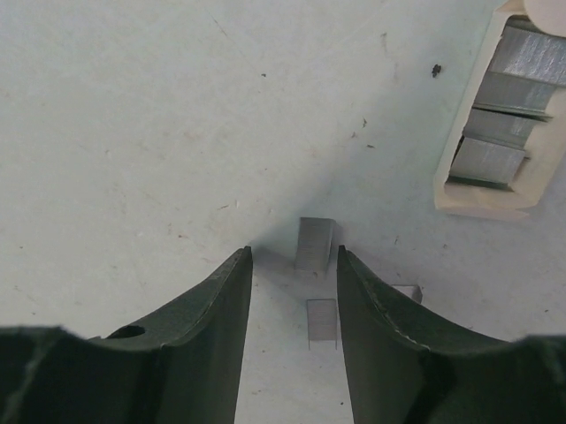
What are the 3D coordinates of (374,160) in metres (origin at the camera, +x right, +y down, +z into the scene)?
(0.032, -0.018, 0.131)

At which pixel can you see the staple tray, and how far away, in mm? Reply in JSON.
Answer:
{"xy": [485, 202], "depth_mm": 126}

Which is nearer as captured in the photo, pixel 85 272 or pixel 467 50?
pixel 467 50

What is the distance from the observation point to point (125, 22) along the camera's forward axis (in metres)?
0.113

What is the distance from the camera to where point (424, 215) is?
142 mm

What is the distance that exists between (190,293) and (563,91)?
0.127 m

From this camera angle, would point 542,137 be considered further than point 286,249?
No

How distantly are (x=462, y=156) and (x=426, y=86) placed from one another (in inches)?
1.05

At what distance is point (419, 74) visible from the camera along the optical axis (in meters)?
0.116

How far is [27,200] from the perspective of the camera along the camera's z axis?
0.146 metres

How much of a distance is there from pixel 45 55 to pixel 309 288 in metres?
0.125

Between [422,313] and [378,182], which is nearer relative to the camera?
[422,313]

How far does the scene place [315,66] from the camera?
0.117 m

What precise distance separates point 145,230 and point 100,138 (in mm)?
39

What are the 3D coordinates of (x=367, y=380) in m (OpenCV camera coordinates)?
(0.019, 0.039, 0.087)

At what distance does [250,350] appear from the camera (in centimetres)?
18.4

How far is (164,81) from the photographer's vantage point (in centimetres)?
12.1

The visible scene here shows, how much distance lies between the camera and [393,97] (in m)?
0.120
